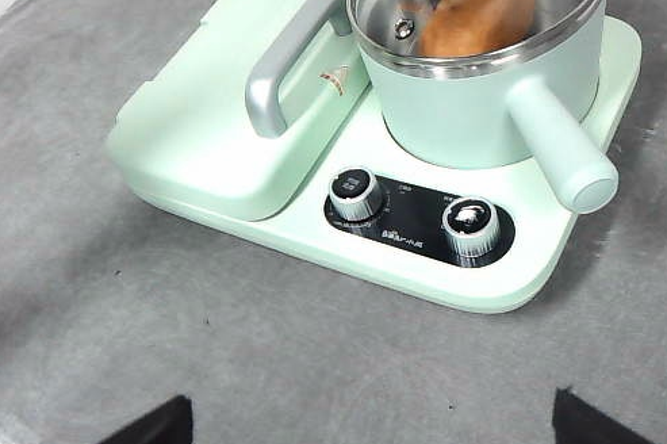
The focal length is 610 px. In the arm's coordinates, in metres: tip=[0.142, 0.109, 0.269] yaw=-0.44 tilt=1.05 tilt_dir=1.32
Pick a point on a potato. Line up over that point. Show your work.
Potato: pixel (476, 14)
Going straight down, the gripper lands: below the image
Offset right in the image ~ 0.033 m
Offset up in the image ~ 0.294 m
Image right, in the arm's axes = (cos(yaw), sin(yaw)) = (cos(-0.44), sin(-0.44)) = (0.905, -0.426)
Image up, in the arm's axes = (-sin(yaw), cos(yaw)) = (0.426, 0.905)
Move = offset right * image right + offset up * image up = 0.033 * (0.905, -0.426) + 0.294 * (0.426, 0.905) = (0.155, 0.252) m
Target = tip + move = (0.142, 0.109) + (0.155, 0.252) = (0.297, 0.361) m
Distance to move = sqrt(0.155**2 + 0.252**2) = 0.296 m
Lined up before the move (within 0.02 m)? 0.296 >= 0.02, so no
